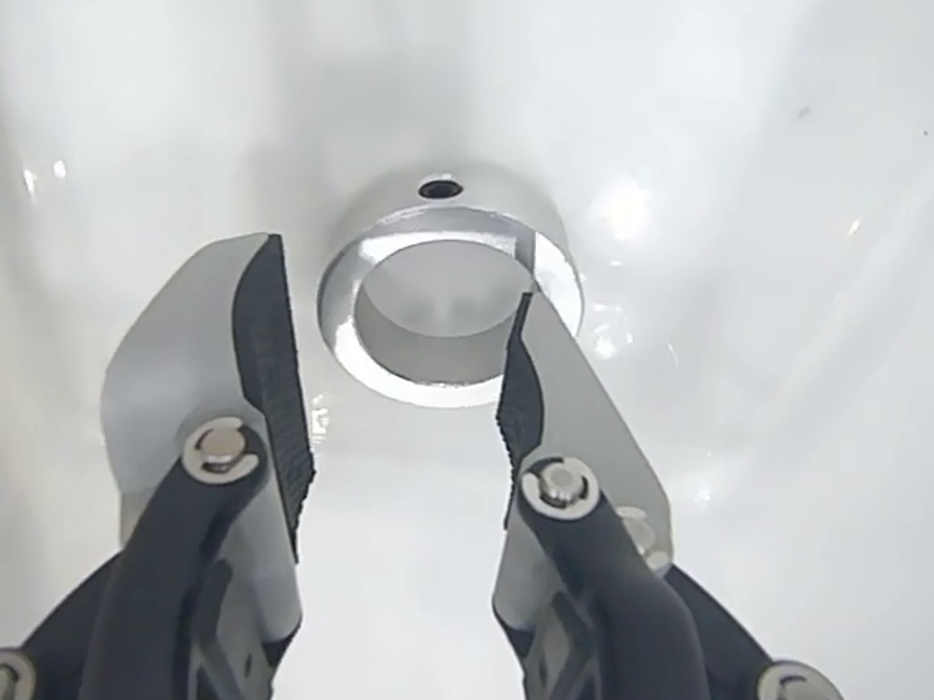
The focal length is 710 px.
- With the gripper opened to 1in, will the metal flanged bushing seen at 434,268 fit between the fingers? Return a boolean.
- False
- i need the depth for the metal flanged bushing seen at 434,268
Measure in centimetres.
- Around 14.6cm
